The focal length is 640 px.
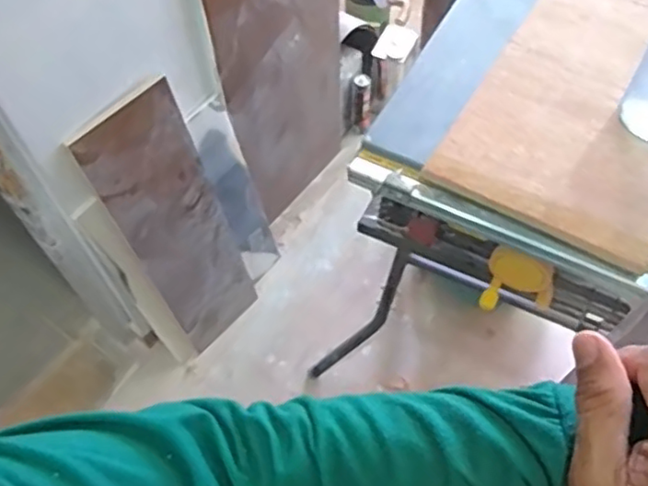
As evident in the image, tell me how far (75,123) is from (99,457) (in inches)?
34.31

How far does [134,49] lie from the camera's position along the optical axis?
1.10m

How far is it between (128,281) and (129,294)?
0.04 metres

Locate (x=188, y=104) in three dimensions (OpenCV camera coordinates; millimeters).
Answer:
(-268, -274, 1273)

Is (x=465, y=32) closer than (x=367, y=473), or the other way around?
(x=367, y=473)

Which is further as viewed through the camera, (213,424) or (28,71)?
(28,71)

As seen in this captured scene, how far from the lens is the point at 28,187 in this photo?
112.0cm

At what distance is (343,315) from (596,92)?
0.96 metres

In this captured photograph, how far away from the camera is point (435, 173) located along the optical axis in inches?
33.11

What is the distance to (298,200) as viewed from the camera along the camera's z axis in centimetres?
191.6

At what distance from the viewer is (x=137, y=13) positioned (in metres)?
1.07

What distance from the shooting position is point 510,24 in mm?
1023

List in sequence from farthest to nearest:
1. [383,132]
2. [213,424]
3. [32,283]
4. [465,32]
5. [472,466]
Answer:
1. [32,283]
2. [465,32]
3. [383,132]
4. [213,424]
5. [472,466]

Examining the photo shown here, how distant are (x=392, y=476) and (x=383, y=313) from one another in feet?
3.81

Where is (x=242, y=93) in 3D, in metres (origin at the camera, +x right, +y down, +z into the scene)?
(-0.179, -0.330, 1.415)

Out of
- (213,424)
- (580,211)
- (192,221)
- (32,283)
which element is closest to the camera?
(213,424)

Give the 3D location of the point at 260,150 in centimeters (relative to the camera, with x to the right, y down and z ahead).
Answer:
(-15.5, -22.9, 158.4)

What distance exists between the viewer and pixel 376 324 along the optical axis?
1.49 m

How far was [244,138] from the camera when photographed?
1512mm

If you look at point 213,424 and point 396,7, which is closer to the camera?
point 213,424

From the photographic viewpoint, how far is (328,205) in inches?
73.24

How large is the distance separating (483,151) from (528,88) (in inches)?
5.10

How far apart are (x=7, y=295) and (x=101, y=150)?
0.92 m
